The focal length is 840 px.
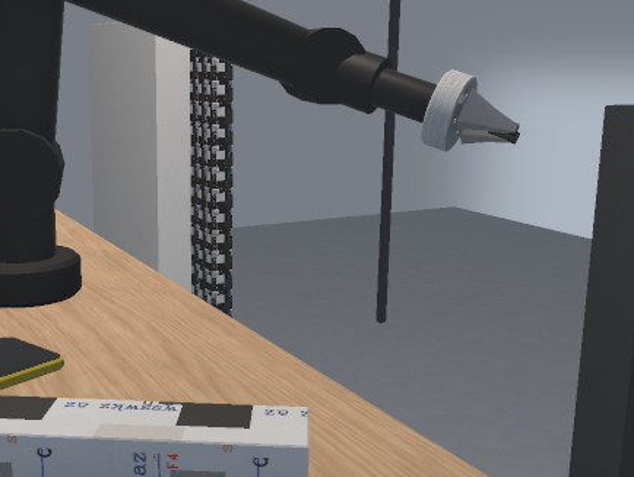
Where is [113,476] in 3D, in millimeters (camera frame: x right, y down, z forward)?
(-95, 111, 383)

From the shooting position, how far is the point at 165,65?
2.637 metres

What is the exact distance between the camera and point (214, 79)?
83.60 inches

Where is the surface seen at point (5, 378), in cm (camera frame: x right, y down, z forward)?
(-20.1, 9.0, 52.3)

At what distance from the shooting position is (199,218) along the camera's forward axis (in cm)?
226.3

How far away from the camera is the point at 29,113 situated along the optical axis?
0.680 m

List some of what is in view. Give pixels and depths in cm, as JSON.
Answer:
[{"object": "box", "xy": [119, 457], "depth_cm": 38.1}]

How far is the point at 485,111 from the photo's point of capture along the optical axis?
2.695 ft

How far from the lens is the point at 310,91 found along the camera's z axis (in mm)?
861

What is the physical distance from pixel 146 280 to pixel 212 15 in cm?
25.7

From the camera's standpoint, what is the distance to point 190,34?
0.771 metres

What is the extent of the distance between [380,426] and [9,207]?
372 mm

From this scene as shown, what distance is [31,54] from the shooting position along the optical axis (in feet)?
2.201
